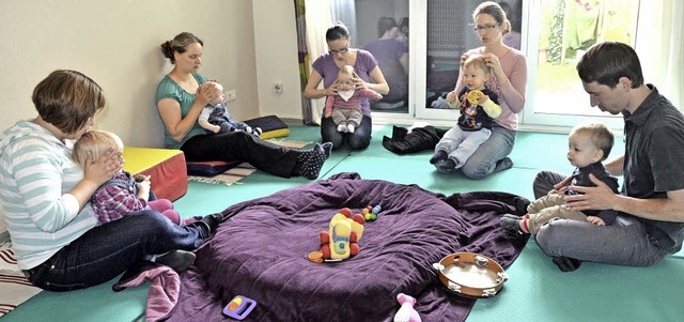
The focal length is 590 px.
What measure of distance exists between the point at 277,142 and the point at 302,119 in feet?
2.27

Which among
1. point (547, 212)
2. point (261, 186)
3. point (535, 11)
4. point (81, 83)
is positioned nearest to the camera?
point (81, 83)

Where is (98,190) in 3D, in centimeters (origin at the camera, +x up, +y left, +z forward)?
(-11, 90, 218)

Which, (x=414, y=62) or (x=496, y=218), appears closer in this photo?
(x=496, y=218)

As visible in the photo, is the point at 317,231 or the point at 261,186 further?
the point at 261,186

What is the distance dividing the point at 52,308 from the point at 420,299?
1.34m

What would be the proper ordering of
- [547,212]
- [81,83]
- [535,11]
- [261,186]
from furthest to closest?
[535,11], [261,186], [547,212], [81,83]

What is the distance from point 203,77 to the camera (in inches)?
154

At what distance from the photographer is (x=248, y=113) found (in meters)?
4.98

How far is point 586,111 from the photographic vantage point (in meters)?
4.46

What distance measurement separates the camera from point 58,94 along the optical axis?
197cm

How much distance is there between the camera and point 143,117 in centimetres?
378

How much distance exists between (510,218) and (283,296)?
1129 millimetres

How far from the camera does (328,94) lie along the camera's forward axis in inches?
161

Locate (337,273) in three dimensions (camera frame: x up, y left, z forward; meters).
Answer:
(-0.40, 0.02, 2.08)

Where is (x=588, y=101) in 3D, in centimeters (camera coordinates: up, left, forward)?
(46, -190, 452)

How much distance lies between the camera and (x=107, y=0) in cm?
341

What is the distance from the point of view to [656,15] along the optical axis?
3836 mm

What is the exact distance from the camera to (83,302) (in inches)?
85.5

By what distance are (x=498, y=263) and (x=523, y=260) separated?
12 centimetres

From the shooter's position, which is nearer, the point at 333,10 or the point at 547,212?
the point at 547,212

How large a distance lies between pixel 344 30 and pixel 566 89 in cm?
189

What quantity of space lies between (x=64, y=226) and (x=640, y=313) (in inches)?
79.1
